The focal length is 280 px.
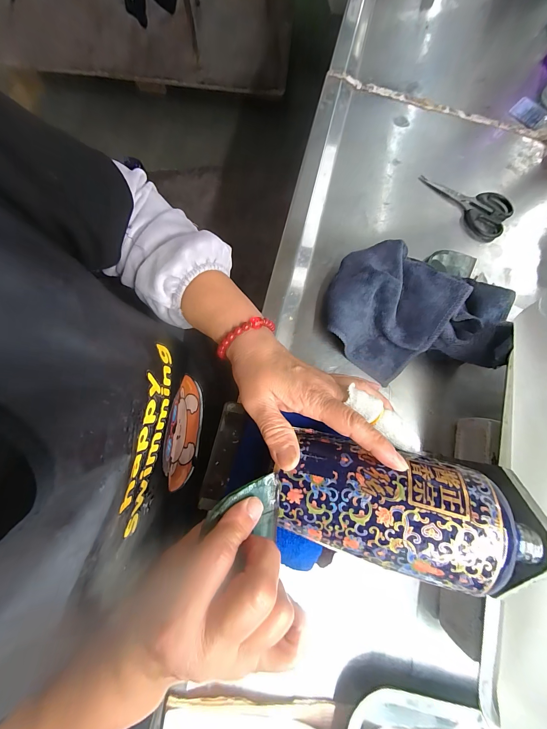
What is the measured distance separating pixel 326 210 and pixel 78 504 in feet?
2.485

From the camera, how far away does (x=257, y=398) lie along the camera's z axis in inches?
8.51

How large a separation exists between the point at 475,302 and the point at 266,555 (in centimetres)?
35.1

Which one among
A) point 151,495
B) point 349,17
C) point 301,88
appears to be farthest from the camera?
point 301,88

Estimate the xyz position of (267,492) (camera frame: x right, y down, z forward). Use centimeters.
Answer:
(-0.4, 9.1, 20.2)

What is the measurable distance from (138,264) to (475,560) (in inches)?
13.46

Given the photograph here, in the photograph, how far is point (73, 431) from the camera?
0.134 metres

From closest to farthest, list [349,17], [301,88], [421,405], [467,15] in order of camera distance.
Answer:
[421,405], [349,17], [467,15], [301,88]

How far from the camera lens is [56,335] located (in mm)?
158

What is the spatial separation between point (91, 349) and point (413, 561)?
0.244 meters

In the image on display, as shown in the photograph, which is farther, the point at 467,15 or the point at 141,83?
the point at 141,83

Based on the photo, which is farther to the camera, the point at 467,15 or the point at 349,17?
the point at 467,15

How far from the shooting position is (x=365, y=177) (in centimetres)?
60.7

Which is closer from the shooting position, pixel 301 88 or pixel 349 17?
pixel 349 17

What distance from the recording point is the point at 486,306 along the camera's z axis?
13.04 inches

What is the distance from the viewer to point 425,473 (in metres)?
0.200

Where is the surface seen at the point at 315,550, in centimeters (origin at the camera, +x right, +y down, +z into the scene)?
(3.7, 16.4, 24.9)

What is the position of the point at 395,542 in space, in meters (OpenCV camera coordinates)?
(0.079, 0.115, 0.184)

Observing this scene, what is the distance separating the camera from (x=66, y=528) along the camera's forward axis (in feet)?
0.490

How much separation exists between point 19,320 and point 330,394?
0.648ft

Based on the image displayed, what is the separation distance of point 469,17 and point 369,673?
1.013 metres

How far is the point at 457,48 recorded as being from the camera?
53.9 centimetres

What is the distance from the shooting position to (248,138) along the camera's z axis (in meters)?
1.243
